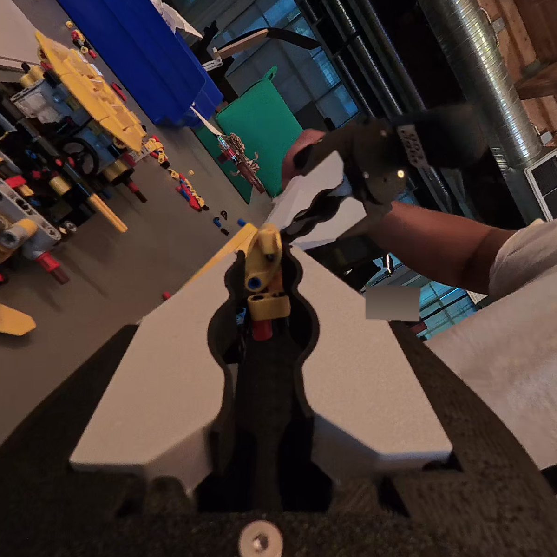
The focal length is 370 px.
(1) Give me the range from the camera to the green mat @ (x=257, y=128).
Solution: Looking through the camera, the green mat @ (x=257, y=128) is about 1.485 metres away.
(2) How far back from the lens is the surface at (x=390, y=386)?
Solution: In this image, the depth of the surface at (x=390, y=386) is roughly 0.078 metres.
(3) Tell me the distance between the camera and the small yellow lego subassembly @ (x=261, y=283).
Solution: Seen from the camera, the small yellow lego subassembly @ (x=261, y=283) lies at a depth of 0.136 metres.
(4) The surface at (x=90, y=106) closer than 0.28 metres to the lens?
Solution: Yes
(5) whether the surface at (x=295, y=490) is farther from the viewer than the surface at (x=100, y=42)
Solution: No
